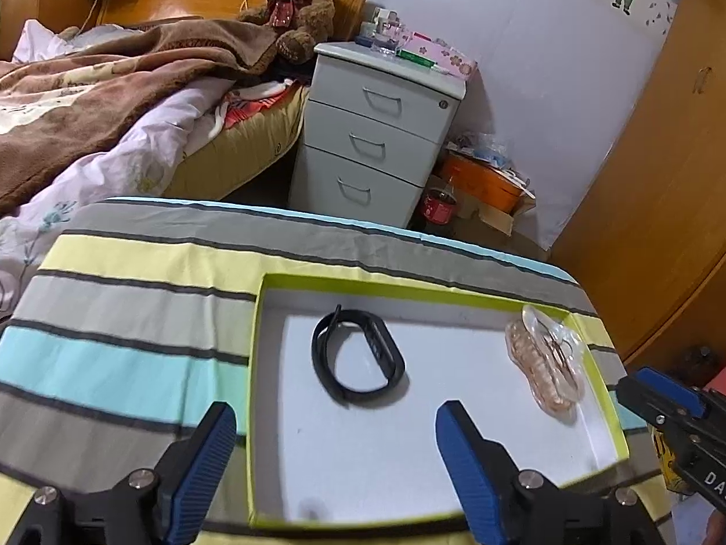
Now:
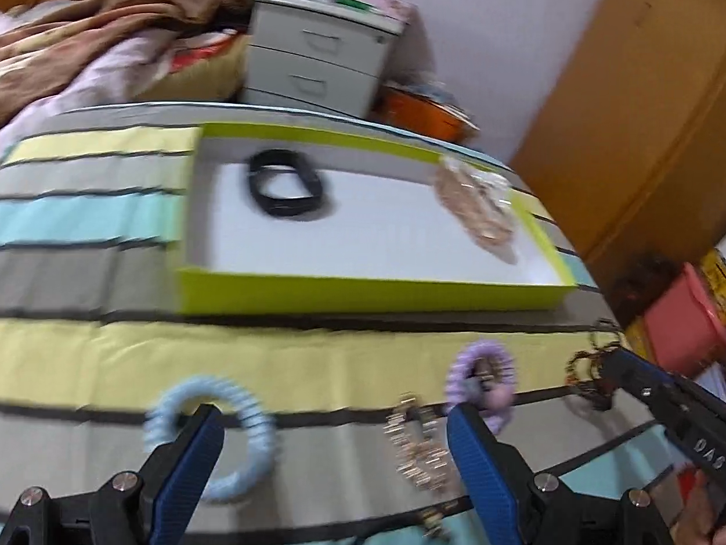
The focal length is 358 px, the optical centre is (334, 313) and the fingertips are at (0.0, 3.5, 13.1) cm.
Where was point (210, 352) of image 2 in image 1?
out of view
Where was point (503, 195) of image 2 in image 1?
[577, 356]
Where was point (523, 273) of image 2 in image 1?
[582, 437]
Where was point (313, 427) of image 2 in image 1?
out of view
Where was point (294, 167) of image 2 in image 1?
[363, 329]
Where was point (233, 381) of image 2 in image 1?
out of view
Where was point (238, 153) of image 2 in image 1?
[303, 305]
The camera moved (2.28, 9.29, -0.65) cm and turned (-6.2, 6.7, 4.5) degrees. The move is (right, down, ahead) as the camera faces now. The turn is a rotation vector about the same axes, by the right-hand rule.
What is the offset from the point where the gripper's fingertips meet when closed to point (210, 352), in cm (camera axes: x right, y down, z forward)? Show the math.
Same point in image 1: out of view, so can't triangulate
Depth by eye ≈ 16.0 cm
Right of the camera ≈ -5.8 cm
Down from the camera ≈ 1.9 cm
Offset = (right, down, depth) - fingertips = (-5.8, 1.9, 16.0) - (0.0, 3.5, 13.1) = (-5.8, -1.6, 2.9) cm
Is that point where the fingertips would close? no
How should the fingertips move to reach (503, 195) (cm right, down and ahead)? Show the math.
Same point in image 1: (577, 356)
Lens distortion: too large to triangulate
Depth by eye ≈ 26.8 cm
Right of the camera ≈ 14.4 cm
Down from the camera ≈ -10.0 cm
Offset = (right, down, depth) - fingertips = (14.4, -10.0, 26.8) - (0.0, 3.5, 13.1) = (14.4, -13.5, 13.7) cm
Is that point where the fingertips would close? no
